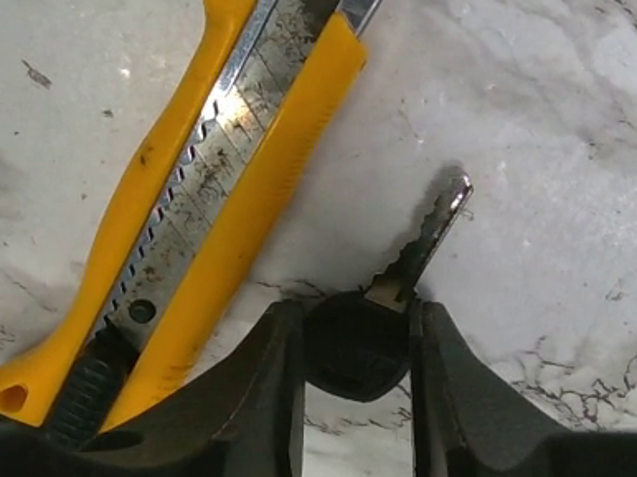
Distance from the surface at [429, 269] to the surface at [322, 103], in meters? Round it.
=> around 0.05 meters
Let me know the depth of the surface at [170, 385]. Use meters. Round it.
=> around 0.15 meters
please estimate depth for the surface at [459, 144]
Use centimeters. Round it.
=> around 13 centimeters
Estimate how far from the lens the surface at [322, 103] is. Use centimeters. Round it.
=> around 11 centimeters
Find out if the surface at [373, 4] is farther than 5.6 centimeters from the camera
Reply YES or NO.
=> YES
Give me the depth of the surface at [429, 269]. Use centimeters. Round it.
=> around 14 centimeters
